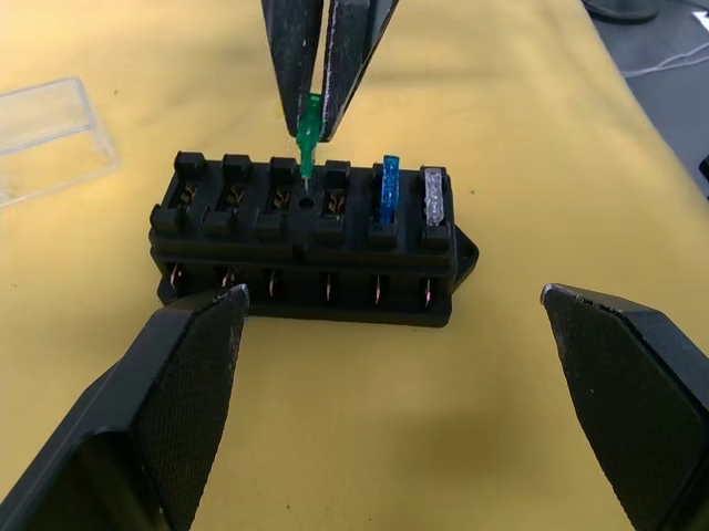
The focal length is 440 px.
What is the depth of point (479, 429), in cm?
10.9
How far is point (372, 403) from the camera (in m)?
0.117
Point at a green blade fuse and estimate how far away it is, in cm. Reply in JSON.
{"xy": [311, 122], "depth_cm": 10.0}
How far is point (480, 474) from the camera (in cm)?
10.2
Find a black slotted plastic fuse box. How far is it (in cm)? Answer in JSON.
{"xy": [237, 220], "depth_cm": 12.0}
